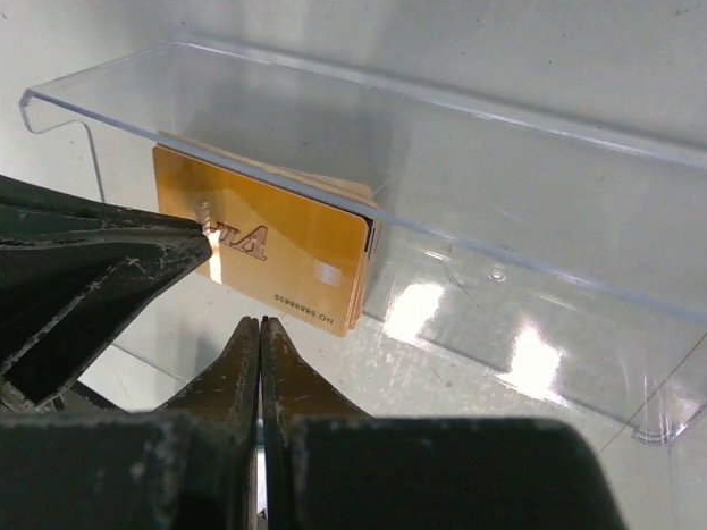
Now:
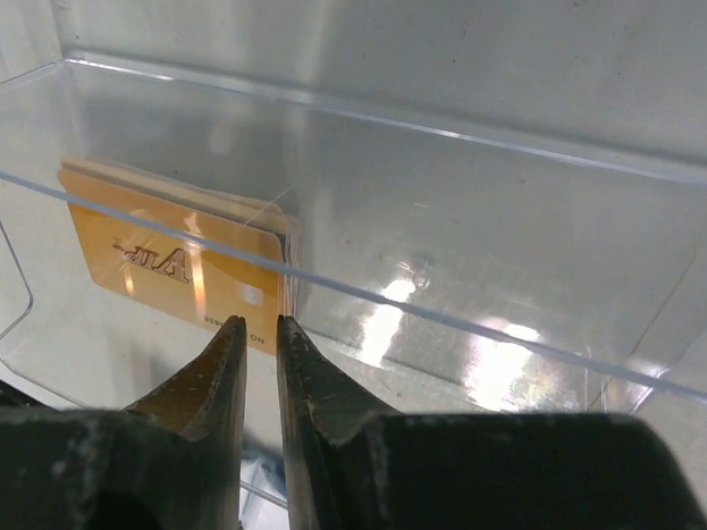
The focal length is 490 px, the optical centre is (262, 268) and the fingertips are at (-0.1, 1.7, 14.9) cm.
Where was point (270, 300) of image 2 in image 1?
[347, 280]
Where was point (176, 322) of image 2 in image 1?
[238, 301]
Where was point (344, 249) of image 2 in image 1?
[417, 237]
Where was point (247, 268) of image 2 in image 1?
[329, 248]
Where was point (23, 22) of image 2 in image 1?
[134, 6]
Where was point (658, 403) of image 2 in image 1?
out of view
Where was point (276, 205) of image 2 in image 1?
[366, 189]
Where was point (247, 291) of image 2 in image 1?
[325, 270]
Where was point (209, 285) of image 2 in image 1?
[286, 263]
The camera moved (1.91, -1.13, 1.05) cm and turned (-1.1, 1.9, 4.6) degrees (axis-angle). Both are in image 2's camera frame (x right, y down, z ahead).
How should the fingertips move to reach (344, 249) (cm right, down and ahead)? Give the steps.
Match in image 1: (417, 237)
Lens distortion: small
Without the rotation = (417, 237) rotated by (1.1, -1.9, -4.6) degrees = (396, 216)
Shift in x = 396 - 344 = 52 px
Pixels from centre = 396 - 262 = 134 px
Depth = (focal length * move right - pixels from centre * move ahead) / shift = (490 * 1.91 - 134 * 1.05) / 52 = (935.9 - 140.7) / 52 = 795.2 / 52 = 15.3 cm
Right of the camera = (x - centre x) * depth / focal length = (344 - 262) * 15.3 / 490 = 2.6 cm
Down from the camera = (y - centre y) * depth / focal length = (249 - 268) * 15.3 / 490 = -0.6 cm
Offset = (right, down, depth) - fingertips = (2.6, -0.6, 15.3) - (-0.1, 1.7, 14.9) = (2.7, -2.3, 0.4) cm
Is that point where the fingertips would close? no
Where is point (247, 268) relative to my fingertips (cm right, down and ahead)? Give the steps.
Match in image 1: (329, 248)
Lens distortion: small
Without the rotation = (329, 248) rotated by (1.1, -1.9, -4.6) degrees = (310, 234)
Shift in x = 310 - 247 = 63 px
Pixels from centre = 310 - 262 = 48 px
Depth = (focal length * move right - pixels from centre * move ahead) / shift = (490 * 1.91 - 48 * 1.05) / 63 = (935.9 - 50.4) / 63 = 885.5 / 63 = 14.1 cm
Right of the camera = (x - centre x) * depth / focal length = (247 - 262) * 14.1 / 490 = -0.4 cm
Down from the camera = (y - centre y) * depth / focal length = (268 - 268) * 14.1 / 490 = 0.0 cm
Offset = (right, down, depth) - fingertips = (-0.4, 0.0, 14.1) - (-0.1, 1.7, 14.9) = (-0.3, -1.7, -0.8) cm
Is that point where the fingertips would close? maybe
